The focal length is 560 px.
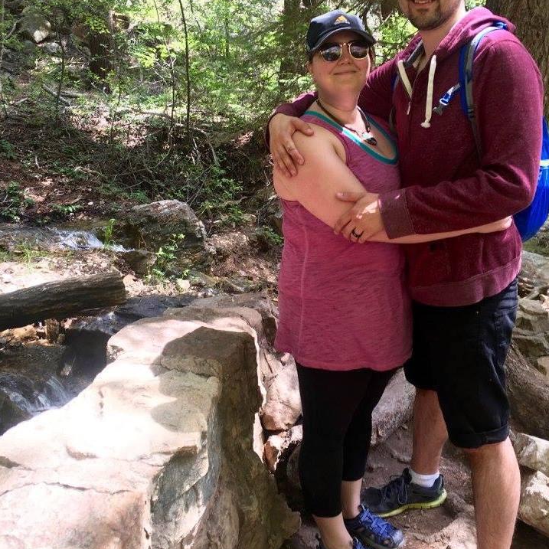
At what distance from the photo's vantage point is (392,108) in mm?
2225

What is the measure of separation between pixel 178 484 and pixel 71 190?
24.4ft

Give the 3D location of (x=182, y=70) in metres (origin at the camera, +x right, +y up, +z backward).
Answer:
(-1.65, 3.68, -9.93)

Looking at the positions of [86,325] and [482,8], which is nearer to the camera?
[482,8]

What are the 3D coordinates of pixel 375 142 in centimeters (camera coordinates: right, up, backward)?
(37, 49, -204)

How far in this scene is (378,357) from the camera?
6.76 feet

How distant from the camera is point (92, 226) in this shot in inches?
294

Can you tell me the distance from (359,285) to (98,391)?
1.05 meters

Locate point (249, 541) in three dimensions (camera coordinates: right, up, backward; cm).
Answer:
(-11, -118, -261)

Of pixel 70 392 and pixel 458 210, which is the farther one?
pixel 70 392

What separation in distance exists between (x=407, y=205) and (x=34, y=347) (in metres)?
4.19

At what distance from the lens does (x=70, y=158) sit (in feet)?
30.5

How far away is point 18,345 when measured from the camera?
5008mm

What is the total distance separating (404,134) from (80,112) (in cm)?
962

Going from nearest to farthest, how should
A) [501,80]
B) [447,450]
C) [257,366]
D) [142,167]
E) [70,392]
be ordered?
[501,80] < [257,366] < [447,450] < [70,392] < [142,167]

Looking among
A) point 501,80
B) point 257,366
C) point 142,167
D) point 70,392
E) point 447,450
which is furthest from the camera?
point 142,167

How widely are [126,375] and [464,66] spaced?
1695mm

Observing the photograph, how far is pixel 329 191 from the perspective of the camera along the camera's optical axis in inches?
72.5

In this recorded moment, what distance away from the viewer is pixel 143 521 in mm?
1668

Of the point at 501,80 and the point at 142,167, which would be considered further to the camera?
the point at 142,167

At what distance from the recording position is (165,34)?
28.9 feet

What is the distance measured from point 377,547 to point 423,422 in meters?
0.59

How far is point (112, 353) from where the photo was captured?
262cm
